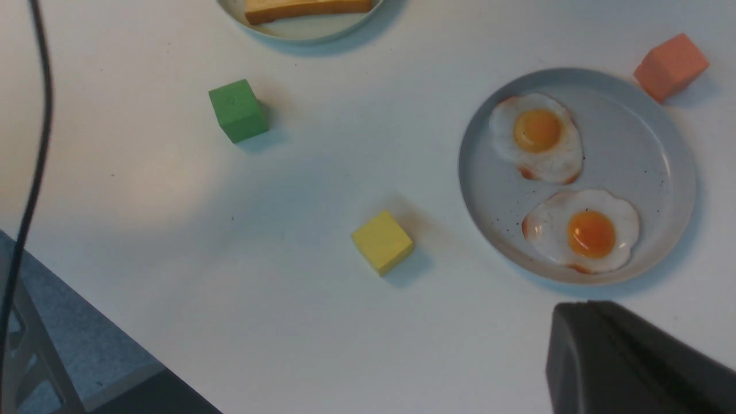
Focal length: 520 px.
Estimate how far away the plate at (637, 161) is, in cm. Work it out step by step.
Physical span ~ 18.6 cm
Opposite edges: (459, 176), (694, 176)
Span in the image = 694 - 459 = 235 px
Depth = focal length * physical span / span in the image = 520 * 18.6 / 235 = 41.2 cm
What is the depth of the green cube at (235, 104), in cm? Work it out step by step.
Physical span ~ 4.7 cm
Opposite edges: (228, 84), (248, 137)
Span in the image = sqrt((248 - 228)**2 + (137 - 84)**2) = 57 px
Depth = focal length * physical span / span in the image = 520 * 4.7 / 57 = 42.9 cm
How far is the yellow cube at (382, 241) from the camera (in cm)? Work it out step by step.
Physical span ~ 3.9 cm
Opposite edges: (367, 222), (398, 262)
Span in the image = sqrt((398 - 367)**2 + (262 - 222)**2) = 51 px
Depth = focal length * physical span / span in the image = 520 * 3.9 / 51 = 39.8 cm
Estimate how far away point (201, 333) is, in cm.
42.0
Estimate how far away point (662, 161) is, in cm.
43.7
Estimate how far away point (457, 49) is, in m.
0.482
